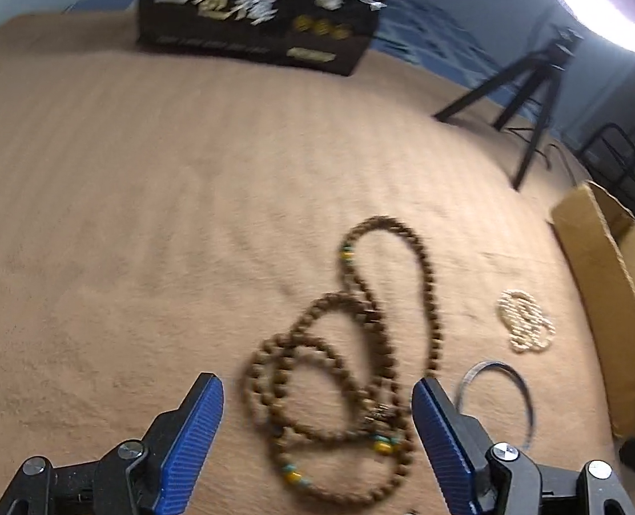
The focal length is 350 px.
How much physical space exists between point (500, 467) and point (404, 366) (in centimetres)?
11.4

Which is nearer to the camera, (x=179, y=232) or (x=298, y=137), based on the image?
(x=179, y=232)

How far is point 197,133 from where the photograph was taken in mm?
227

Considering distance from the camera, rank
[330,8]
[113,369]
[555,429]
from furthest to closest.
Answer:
[330,8] > [555,429] > [113,369]

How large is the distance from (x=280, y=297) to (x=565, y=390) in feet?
0.736

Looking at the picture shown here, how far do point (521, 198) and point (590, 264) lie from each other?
0.107 meters

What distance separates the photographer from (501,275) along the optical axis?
247mm

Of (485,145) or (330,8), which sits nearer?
(330,8)

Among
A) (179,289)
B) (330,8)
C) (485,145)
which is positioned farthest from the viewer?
(485,145)

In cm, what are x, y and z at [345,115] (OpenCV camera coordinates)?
(2.5, -12.8, 29.7)

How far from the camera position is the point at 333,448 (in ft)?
0.466

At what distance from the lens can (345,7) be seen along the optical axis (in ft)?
0.935

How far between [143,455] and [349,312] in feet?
0.440

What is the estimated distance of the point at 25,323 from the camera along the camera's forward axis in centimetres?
12.4

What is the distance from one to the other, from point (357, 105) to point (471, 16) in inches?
58.44

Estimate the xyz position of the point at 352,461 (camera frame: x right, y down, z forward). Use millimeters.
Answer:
(16, 93, 141)

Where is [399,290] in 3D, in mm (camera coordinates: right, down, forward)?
(49, 19, 204)

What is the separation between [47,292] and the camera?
5.34 inches

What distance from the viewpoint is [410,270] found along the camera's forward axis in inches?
8.52

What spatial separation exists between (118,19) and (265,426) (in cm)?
45.3

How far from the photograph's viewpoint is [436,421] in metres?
0.088

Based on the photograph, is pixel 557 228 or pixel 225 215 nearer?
pixel 225 215

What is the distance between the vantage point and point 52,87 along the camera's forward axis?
0.697ft
